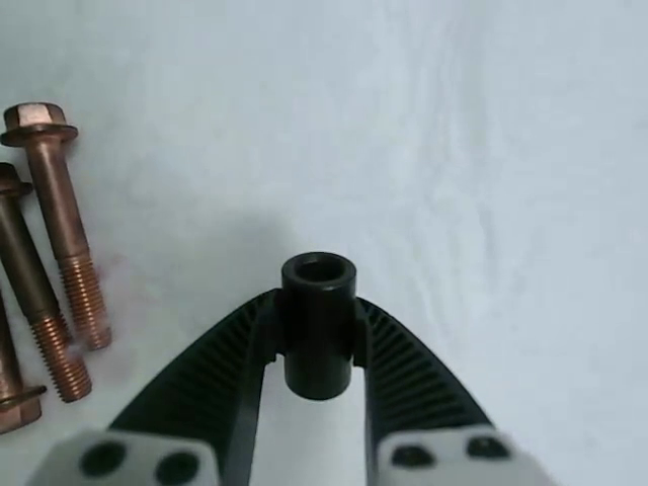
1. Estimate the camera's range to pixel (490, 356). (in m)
approx. 0.148 m
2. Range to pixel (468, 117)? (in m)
approx. 0.147 m
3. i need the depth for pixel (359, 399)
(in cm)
approx. 15.2 cm
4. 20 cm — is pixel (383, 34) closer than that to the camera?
yes
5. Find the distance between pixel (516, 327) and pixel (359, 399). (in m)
approx. 0.056 m
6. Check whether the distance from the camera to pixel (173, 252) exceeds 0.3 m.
no
